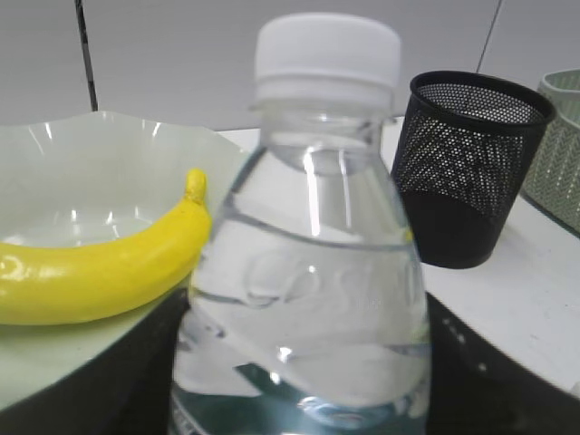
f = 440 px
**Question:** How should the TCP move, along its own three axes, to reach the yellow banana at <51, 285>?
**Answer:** Left by 10.8 cm, down by 3.3 cm, forward by 7.0 cm.

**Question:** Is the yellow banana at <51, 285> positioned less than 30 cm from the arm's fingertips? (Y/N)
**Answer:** Y.

